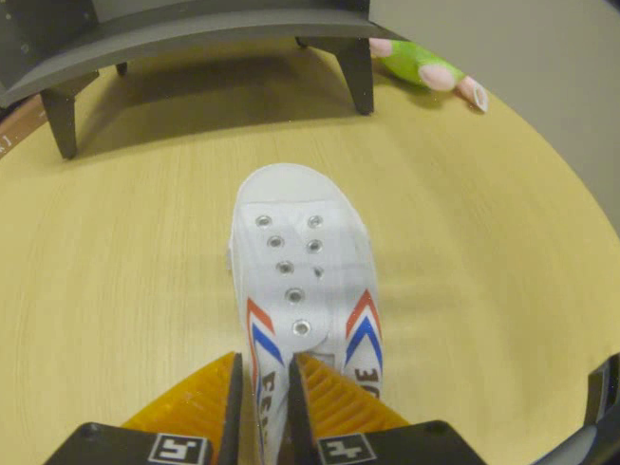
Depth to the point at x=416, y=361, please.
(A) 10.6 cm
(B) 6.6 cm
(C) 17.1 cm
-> C
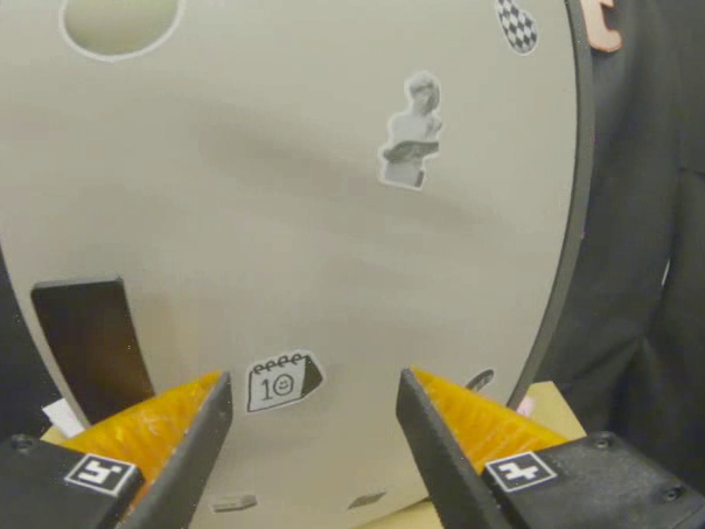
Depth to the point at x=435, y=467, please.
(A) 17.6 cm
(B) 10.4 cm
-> B
